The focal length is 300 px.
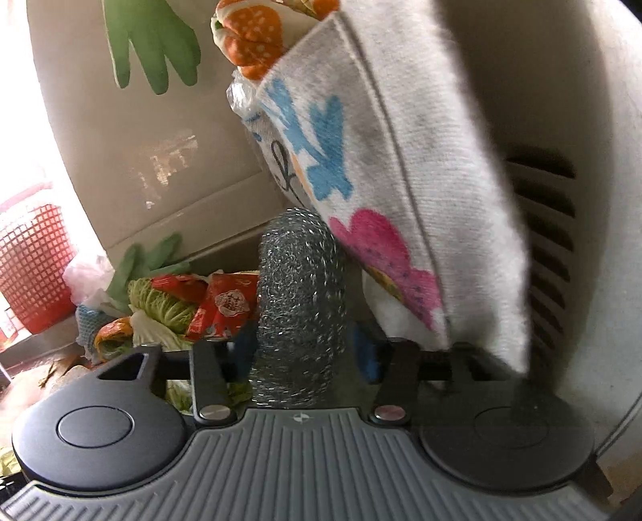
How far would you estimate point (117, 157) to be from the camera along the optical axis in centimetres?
31.1

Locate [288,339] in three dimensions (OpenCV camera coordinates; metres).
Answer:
(-0.006, 0.035, 0.120)

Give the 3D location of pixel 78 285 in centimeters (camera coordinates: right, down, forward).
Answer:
(-34.5, 4.8, 36.1)

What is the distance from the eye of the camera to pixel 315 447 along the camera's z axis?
0.156ft

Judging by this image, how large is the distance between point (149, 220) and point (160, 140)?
0.102m

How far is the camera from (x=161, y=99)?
11.50 inches

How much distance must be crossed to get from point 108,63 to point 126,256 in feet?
0.864

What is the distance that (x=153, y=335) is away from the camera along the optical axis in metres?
0.214

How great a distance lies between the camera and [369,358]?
0.304 ft

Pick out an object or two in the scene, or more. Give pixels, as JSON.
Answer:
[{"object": "hanging printed towel", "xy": [401, 180]}, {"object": "steel wool scourer", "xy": [299, 304]}]

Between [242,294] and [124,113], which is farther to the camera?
[124,113]

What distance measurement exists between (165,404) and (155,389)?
0.011m

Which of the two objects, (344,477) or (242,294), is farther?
(242,294)

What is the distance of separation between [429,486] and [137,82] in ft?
1.356

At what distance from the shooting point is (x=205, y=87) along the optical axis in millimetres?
293

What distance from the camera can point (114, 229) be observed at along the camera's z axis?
34.5 centimetres

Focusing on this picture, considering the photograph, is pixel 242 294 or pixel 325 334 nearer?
pixel 325 334

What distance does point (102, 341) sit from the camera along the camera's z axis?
0.219m
